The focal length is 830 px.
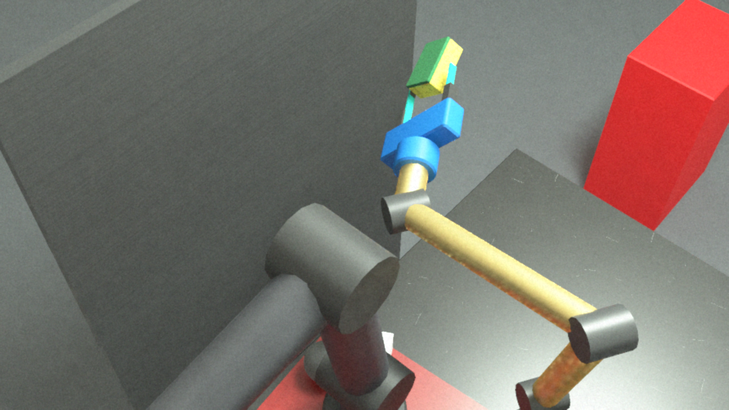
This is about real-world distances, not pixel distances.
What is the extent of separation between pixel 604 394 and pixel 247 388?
0.70 metres

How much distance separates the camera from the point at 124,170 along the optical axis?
1.22 m

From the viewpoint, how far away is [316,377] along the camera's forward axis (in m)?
1.18

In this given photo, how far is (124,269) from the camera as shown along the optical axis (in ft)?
4.42

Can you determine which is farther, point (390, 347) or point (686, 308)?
point (686, 308)

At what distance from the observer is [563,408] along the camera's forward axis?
3.758ft

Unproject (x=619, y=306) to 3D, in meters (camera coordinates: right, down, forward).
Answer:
(0.282, 0.112, 0.922)

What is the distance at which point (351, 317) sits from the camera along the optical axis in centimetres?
86.0

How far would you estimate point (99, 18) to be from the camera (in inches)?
40.92

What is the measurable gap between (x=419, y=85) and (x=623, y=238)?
0.50 m

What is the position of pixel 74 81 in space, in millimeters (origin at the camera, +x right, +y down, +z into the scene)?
(-365, -155, 1051)

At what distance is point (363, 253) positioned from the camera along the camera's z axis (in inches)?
33.24

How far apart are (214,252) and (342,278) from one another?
0.74 metres

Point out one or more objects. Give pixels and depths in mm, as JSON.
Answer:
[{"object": "sponge", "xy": [434, 67], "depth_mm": 1283}]

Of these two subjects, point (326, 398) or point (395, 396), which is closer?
point (395, 396)

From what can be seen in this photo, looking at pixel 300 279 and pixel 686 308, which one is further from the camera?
pixel 686 308

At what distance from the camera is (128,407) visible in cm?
225.3

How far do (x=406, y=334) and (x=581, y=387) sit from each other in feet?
0.95
